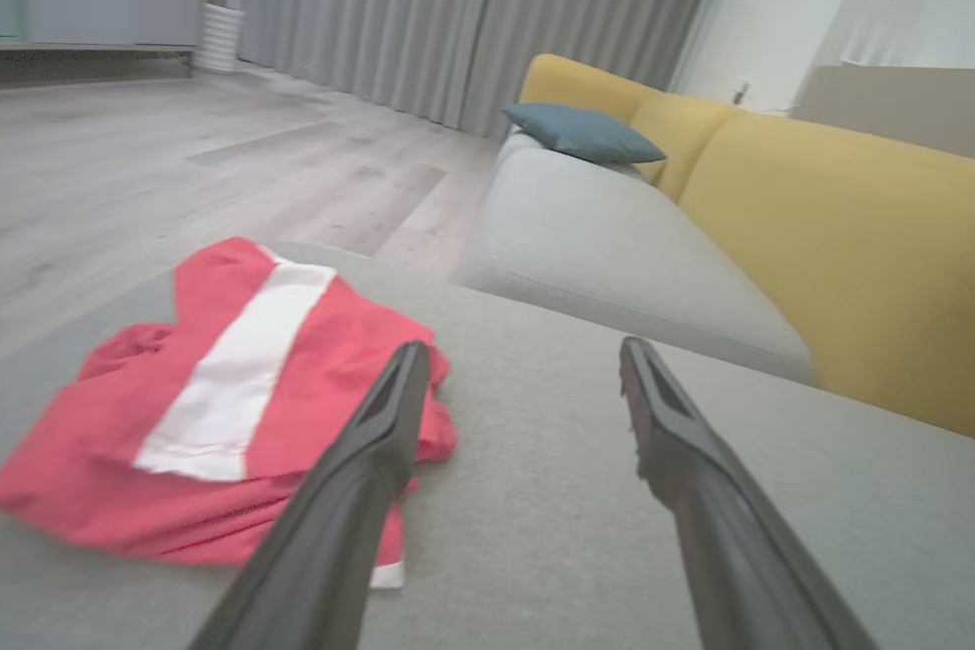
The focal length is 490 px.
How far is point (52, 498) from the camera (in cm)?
17.9
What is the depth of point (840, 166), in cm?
89.9
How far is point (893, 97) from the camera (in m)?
1.254
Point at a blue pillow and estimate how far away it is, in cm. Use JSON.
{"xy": [582, 132], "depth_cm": 169.1}
